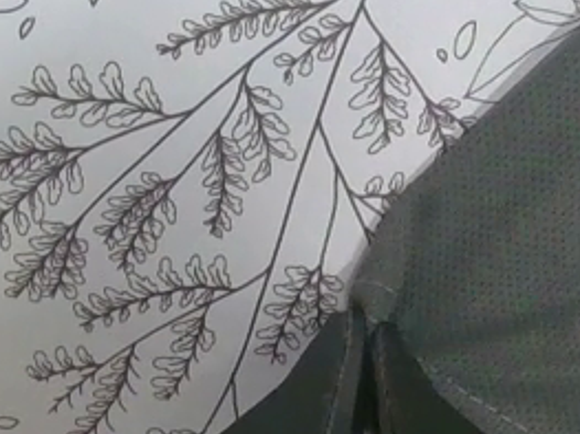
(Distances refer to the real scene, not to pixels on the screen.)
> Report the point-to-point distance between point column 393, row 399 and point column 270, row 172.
about 5.5 centimeters
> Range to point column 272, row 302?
about 15.0 centimeters
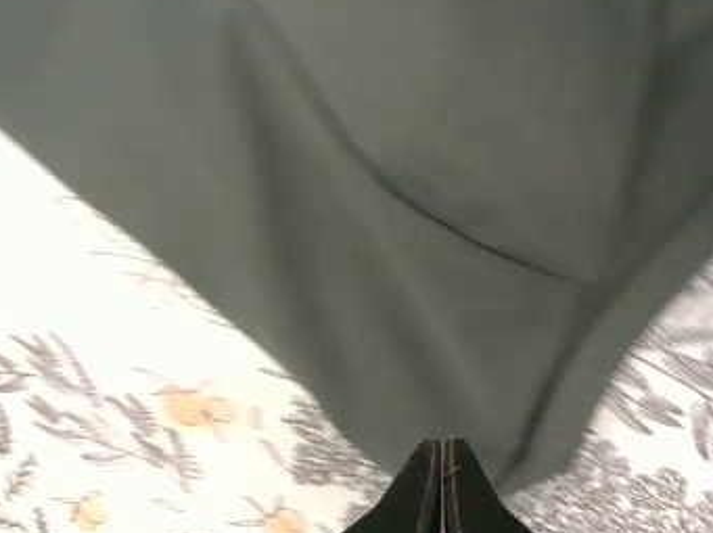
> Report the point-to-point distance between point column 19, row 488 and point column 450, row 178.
about 18.3 centimeters
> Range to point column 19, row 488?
about 27.7 centimeters
